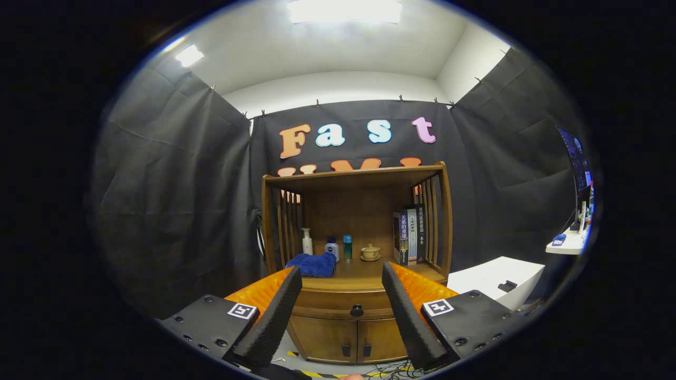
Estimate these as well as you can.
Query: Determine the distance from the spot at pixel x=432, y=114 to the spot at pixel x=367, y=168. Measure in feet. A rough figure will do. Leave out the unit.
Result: 3
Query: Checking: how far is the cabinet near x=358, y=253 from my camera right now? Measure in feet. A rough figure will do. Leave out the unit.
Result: 3
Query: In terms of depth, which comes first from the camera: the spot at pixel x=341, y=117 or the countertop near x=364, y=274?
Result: countertop near x=364, y=274
